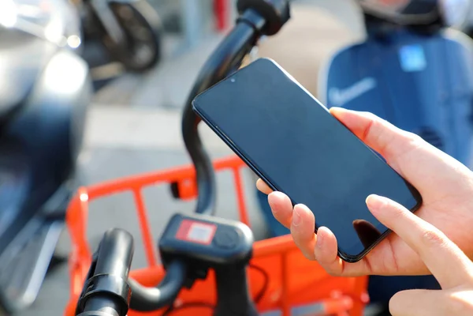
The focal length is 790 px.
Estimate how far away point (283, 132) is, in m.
0.544
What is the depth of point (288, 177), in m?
0.537
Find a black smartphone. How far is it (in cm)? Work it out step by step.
Location: (304, 152)
Opposite edges: (222, 80), (388, 229)
Size in pixels = √((388 - 222)² + (229 - 80)²) = 223 px
Actual size ≈ 15.3 cm
Distance = focal length × actual size / size in pixels = 790 × 15.3 / 223 = 54.2 cm
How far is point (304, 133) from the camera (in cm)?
54.8
